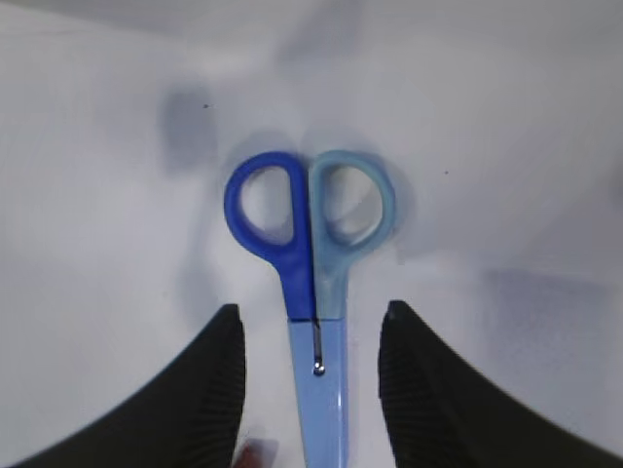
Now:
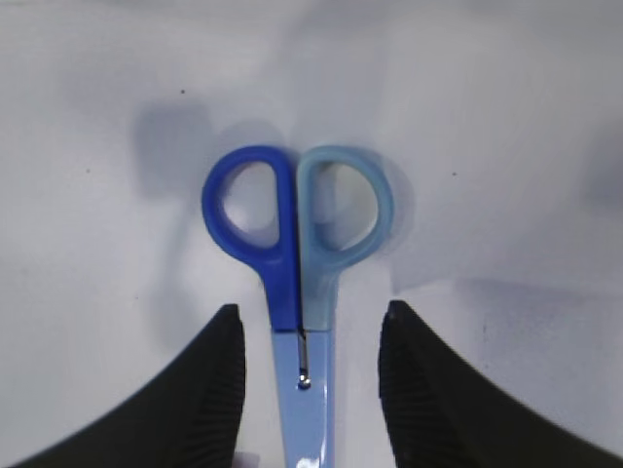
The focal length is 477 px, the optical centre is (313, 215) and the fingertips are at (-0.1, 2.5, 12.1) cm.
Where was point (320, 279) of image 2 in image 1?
[331, 272]
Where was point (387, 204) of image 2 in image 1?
[391, 203]
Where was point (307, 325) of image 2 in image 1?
[320, 314]
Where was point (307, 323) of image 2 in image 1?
[320, 312]
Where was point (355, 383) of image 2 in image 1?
[367, 370]
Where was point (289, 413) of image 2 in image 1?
[305, 399]
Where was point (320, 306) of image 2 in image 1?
[332, 297]
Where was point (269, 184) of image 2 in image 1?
[283, 186]
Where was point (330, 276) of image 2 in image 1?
[340, 269]
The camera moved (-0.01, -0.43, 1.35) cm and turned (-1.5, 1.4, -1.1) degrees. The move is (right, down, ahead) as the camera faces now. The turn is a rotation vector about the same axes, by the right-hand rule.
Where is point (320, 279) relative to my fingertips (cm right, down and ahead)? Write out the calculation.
In image 1: (331, 272)
Lens distortion: small
Corrected for the turn = (331, 272) rotated by (1.5, -1.4, 1.1) degrees = (318, 260)
Shift in y = 260 - 279 = -19 px
Pixels from centre = 260 - 215 = 45 px
Depth = (focal length * move down - pixels from centre * move ahead) / shift = (477 * (-0.43) - 45 * 1.35) / (-19) = (-205.11 - 60.75) / (-19) = -265.86 / (-19) = 14.0 cm
Right of the camera = (x - centre x) * depth / focal length = (320 - 313) * 14.0 / 477 = 0.2 cm
Down from the camera = (y - centre y) * depth / focal length = (279 - 215) * 14.0 / 477 = 1.9 cm
Offset = (right, down, depth) - fingertips = (0.2, 1.9, 14.0) - (-0.1, 2.5, 12.1) = (0.3, -0.6, 1.9) cm
Is that point where the fingertips would close? no
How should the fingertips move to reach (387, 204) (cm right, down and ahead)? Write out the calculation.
In image 1: (391, 203)
Lens distortion: small, but the shift is too small to rely on once the turn is undone
Depth by eye: about 13.3 cm
Right of the camera = (x - centre x) * depth / focal length = (387 - 313) * 13.3 / 477 = 2.1 cm
Down from the camera = (y - centre y) * depth / focal length = (204 - 215) * 13.3 / 477 = -0.3 cm
Offset = (right, down, depth) - fingertips = (2.1, -0.3, 13.3) - (-0.1, 2.5, 12.1) = (2.2, -2.8, 1.2) cm
Is that point where the fingertips would close? no
